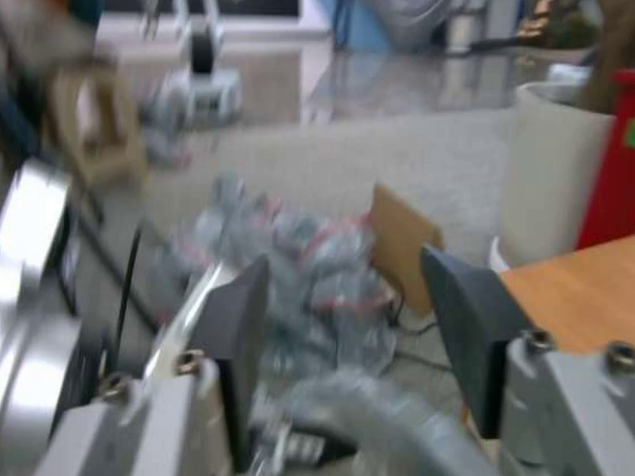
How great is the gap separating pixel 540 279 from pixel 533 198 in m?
0.663

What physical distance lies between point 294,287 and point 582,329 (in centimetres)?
62.1

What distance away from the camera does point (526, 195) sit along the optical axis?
1007 millimetres

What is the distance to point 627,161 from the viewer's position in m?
0.711

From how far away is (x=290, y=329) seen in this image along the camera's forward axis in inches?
35.65

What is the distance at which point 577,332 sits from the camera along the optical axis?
0.363 m

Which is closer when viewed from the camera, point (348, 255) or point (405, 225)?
point (348, 255)

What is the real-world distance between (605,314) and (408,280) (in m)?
0.740

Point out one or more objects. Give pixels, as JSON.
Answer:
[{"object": "bag", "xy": [394, 437]}]

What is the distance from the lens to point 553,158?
36.51 inches

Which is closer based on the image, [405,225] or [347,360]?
[347,360]

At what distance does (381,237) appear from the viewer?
1219 millimetres

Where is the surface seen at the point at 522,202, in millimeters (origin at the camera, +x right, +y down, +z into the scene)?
(572, -74, 1022)

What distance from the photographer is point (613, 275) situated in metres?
0.437

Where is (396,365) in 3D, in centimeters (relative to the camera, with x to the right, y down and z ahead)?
(20.3, 24.6, 94.1)

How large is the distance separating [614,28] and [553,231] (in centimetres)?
39.8

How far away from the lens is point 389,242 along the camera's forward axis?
46.63 inches
